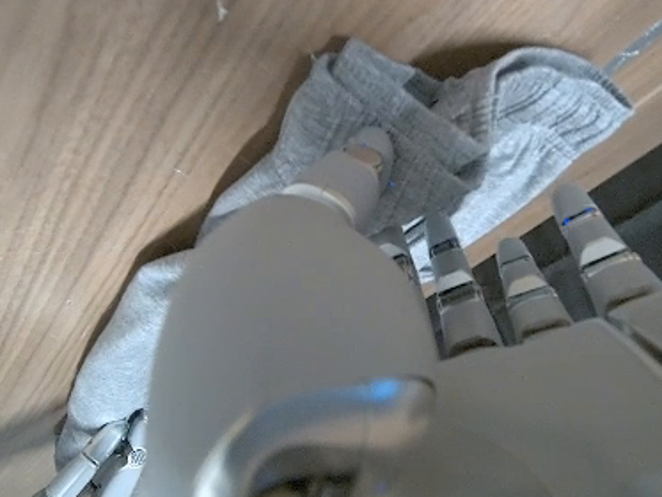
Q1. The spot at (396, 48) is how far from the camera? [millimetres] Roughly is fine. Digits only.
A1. 158

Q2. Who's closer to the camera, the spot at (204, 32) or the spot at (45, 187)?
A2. spot at (204, 32)

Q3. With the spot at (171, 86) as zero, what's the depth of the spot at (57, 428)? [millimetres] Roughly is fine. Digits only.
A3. 266

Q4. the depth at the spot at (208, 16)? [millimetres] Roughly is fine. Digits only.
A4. 124

